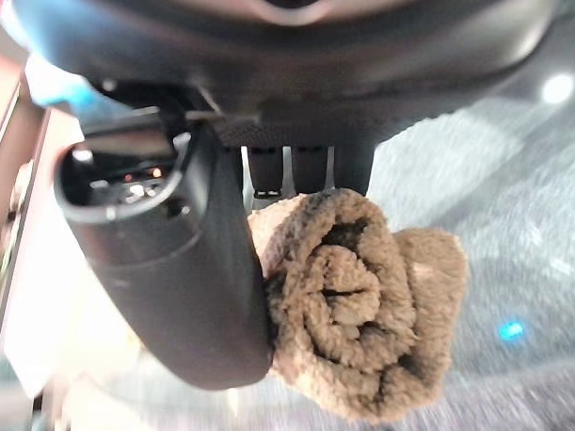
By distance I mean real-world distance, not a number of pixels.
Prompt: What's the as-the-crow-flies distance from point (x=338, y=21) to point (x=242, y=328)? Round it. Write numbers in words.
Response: Six centimetres

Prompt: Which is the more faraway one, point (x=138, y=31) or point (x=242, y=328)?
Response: Point (x=242, y=328)

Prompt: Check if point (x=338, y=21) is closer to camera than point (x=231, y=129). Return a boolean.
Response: True

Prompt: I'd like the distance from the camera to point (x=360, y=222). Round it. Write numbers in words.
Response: Eight centimetres

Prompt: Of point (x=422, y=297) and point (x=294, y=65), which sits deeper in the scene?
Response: Point (x=422, y=297)

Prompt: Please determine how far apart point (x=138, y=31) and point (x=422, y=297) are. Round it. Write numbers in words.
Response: Eight centimetres

